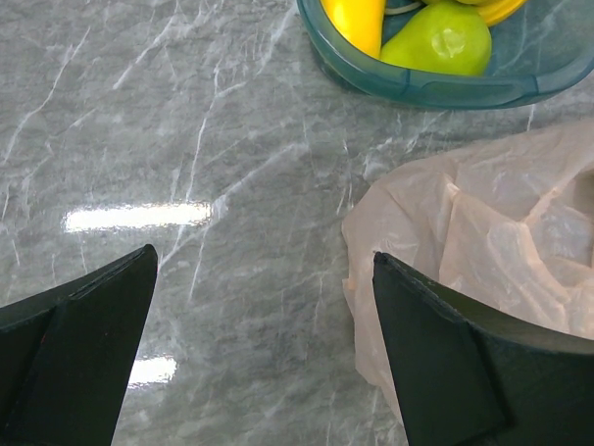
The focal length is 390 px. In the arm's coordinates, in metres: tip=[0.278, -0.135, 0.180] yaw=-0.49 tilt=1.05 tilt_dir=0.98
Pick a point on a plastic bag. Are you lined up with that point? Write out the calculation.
Plastic bag: at (492, 220)
Where the gripper would land if it went straight down: (237, 266)
Offset right in the picture ≈ 0.148 m
Offset up in the picture ≈ 0.028 m
Picture right, in the arm's axes = (cos(yaw), sin(yaw)) = (cos(-0.49), sin(-0.49)) = (0.882, -0.471)
Picture up, in the arm's axes = (-sin(yaw), cos(yaw)) = (0.471, 0.882)
Move = offset right × picture right + offset up × picture up = 0.148 × (0.882, -0.471) + 0.028 × (0.471, 0.882) = (0.144, -0.045) m
New position = tip + move = (0.278, -0.135) + (0.144, -0.045) = (0.422, -0.180) m
Length of the move = √(0.144² + (-0.045)²) = 0.151 m
Lined up (within 0.02 m)? 0.151 ≥ 0.02, so no
